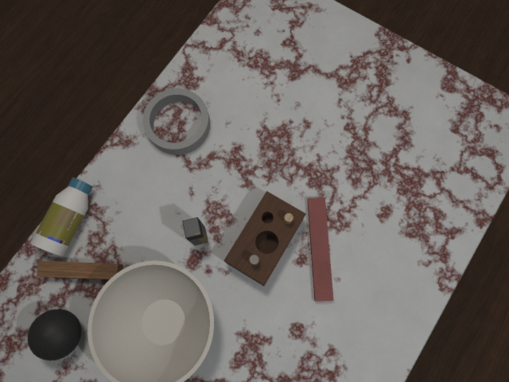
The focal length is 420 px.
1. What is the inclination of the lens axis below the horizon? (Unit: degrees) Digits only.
75
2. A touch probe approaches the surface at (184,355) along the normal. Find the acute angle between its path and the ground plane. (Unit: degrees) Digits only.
35
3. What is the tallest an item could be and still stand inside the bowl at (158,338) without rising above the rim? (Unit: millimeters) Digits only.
65
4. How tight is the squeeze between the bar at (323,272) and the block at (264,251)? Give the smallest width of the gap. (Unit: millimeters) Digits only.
8
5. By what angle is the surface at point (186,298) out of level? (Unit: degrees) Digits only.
52
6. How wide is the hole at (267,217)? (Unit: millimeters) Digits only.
16
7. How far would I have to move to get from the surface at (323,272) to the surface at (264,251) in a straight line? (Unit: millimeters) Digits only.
84
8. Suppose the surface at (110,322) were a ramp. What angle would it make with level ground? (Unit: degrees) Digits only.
59
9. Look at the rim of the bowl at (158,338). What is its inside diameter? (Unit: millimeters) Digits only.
140
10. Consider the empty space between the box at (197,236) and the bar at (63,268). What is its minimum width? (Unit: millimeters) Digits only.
102
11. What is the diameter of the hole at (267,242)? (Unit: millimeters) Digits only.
30
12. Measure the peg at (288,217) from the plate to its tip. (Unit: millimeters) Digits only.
18
